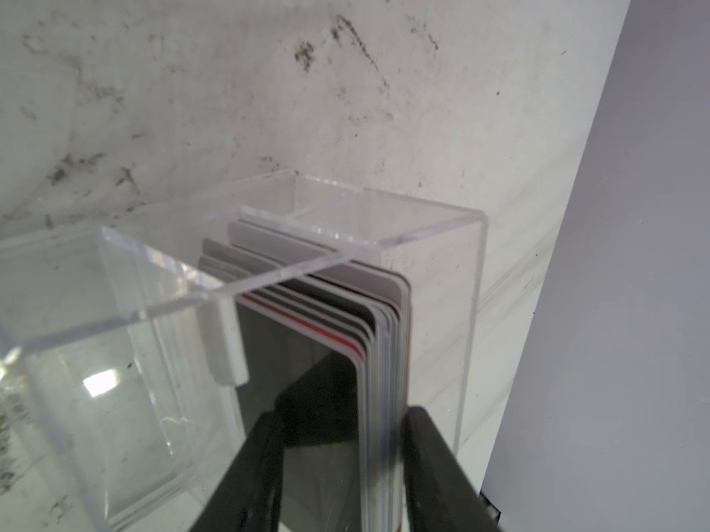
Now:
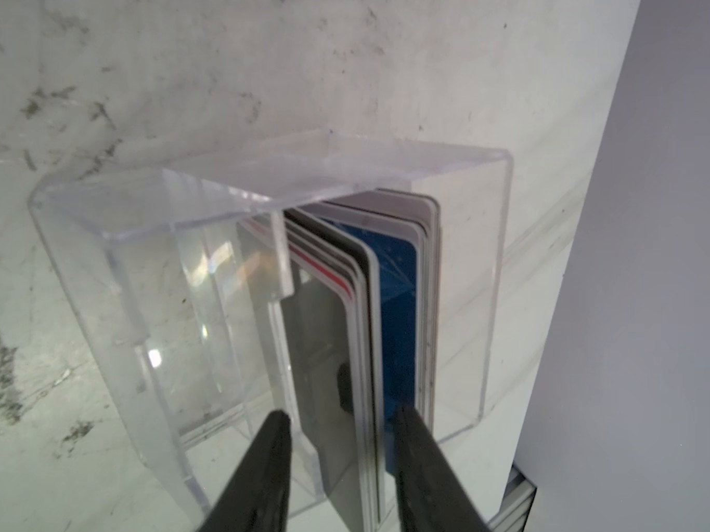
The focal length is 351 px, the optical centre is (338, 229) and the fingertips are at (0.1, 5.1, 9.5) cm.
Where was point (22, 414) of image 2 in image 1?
[12, 483]
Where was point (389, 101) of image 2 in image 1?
[394, 161]
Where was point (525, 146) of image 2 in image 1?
[507, 199]
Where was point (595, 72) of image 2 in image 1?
[569, 133]
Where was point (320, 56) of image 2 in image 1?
[337, 122]
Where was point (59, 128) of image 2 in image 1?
[83, 193]
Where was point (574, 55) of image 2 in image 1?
[553, 118]
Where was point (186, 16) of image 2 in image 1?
[217, 86]
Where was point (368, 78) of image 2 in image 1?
[377, 141]
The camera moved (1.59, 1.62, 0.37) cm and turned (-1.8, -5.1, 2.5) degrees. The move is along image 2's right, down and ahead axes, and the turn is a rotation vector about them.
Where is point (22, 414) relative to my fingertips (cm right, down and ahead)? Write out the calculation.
In image 1: (12, 483)
Lens distortion: small
With the camera's turn undone = (12, 483) rotated by (1.8, 5.1, -2.5) degrees = (82, 461)
Shift in x = 82 − 22 = 60 px
Pixels from centre = 82 − 338 = -256 px
Depth = (focal length × move right − pixels from centre × move ahead) / shift = (351 × 1.59 − (-256) × 0.37) / 60 = (558.09 − (-94.72)) / 60 = 652.81 / 60 = 10.9 cm
Right of the camera ≈ -9.9 cm
Down from the camera ≈ 5.4 cm
Offset = (right, down, depth) − fingertips = (-9.9, 5.4, 10.9) − (0.1, 5.1, 9.5) = (-10.0, 0.3, 1.4) cm
Between the fingers? no
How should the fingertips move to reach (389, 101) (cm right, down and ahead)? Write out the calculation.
In image 1: (394, 161)
Lens distortion: small, but non-square pixels can throw off triangulation
Depth by eye ≈ 14.8 cm
Right of the camera ≈ 2.1 cm
Down from the camera ≈ -5.0 cm
Offset = (right, down, depth) − fingertips = (2.1, -5.0, 14.8) − (0.1, 5.1, 9.5) = (2.0, -10.1, 5.3) cm
Between the fingers? no
